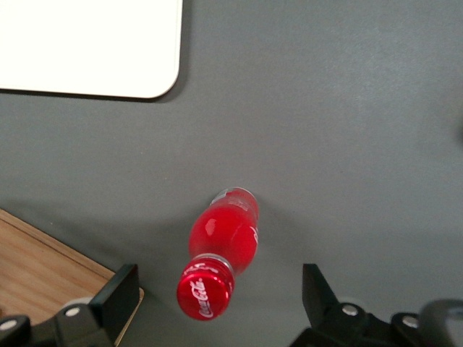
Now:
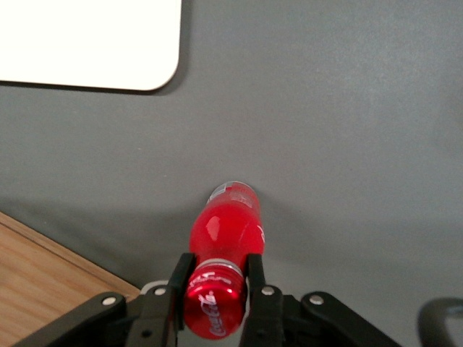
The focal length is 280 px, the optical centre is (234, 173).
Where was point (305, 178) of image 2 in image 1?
[298, 180]
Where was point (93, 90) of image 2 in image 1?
[98, 97]
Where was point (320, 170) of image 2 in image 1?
[312, 172]
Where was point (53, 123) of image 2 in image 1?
[59, 129]
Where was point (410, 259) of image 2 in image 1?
[399, 257]
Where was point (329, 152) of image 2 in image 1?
[320, 155]
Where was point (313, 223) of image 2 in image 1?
[306, 222]
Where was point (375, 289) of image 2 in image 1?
[366, 286]
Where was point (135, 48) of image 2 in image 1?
[138, 59]
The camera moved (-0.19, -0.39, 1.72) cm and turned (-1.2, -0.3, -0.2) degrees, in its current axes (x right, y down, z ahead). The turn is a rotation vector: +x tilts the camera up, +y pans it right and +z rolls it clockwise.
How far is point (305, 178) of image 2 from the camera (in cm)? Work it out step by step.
Same point in image 1: (298, 180)
Lens distortion: small
Without the rotation = (298, 180) rotated by (1.2, 0.3, 0.2) degrees = (300, 174)
Disparity in x = 300 - 305 = -5 px, too small to triangulate
Depth by eye ≈ 29.6 cm
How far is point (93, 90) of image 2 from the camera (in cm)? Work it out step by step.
Same point in image 1: (98, 97)
Lens distortion: small
Without the rotation = (98, 97) rotated by (1.2, 0.3, 0.2) degrees = (99, 90)
Disparity in x = 99 - 93 = 6 px, too small to triangulate
Depth by eye ≈ 29.5 cm
